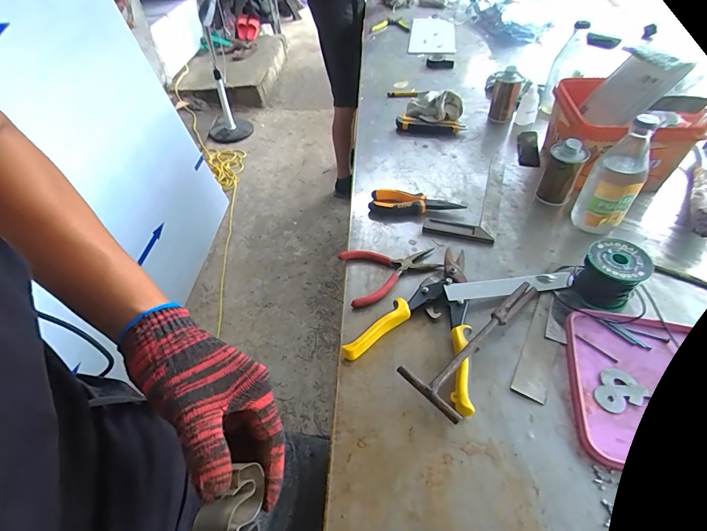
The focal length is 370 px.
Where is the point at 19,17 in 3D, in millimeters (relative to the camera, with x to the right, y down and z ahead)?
(-1130, -842, 1260)

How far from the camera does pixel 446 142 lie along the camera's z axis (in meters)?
0.790

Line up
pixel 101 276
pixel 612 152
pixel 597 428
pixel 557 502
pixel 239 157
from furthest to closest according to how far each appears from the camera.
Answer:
pixel 239 157 → pixel 612 152 → pixel 597 428 → pixel 557 502 → pixel 101 276

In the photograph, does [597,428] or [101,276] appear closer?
[101,276]

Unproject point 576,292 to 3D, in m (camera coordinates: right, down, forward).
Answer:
(0.303, 0.036, 0.506)

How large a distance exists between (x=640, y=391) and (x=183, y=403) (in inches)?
18.01

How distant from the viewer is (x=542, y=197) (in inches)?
25.34

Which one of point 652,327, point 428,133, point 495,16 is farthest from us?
point 495,16

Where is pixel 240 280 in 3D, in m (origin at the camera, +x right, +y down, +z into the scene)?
(-0.480, 0.065, 1.581)

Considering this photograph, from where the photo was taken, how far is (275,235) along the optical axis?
1.768 metres

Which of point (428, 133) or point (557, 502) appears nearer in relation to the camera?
point (557, 502)

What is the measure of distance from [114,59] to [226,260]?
852 mm

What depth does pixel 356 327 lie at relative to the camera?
48.5cm

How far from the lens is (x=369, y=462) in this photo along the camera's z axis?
37.8cm

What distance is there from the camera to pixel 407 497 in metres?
0.355

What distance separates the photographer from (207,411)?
25.8 centimetres

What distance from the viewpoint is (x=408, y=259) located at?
0.555 m

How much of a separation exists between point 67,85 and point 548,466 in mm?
1809

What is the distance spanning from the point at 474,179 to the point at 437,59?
1.934ft

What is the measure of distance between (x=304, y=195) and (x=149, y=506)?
6.041 feet

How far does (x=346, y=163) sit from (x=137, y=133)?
897mm

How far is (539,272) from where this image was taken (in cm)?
53.0
